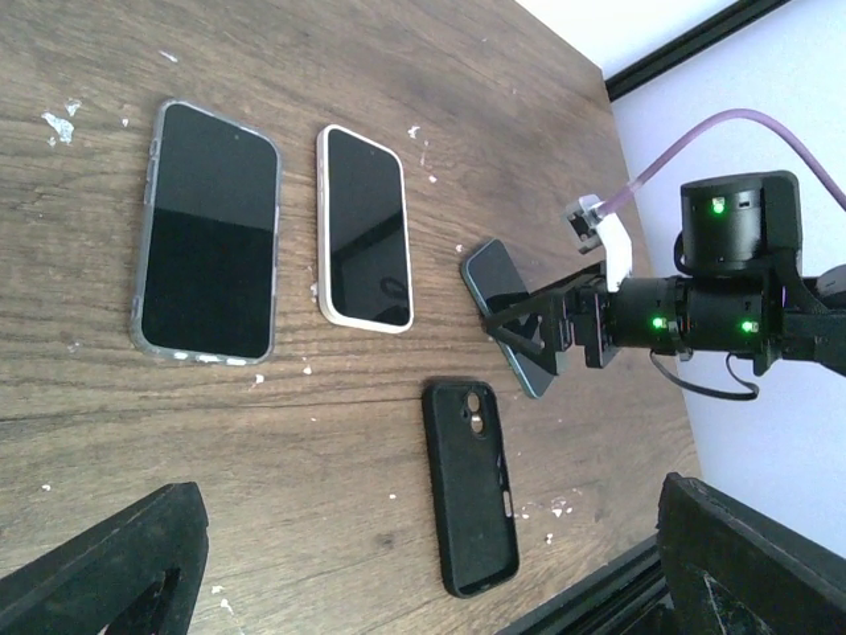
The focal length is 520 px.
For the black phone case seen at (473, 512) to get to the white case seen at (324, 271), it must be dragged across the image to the left.
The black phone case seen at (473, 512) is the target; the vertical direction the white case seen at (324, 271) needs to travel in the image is down.
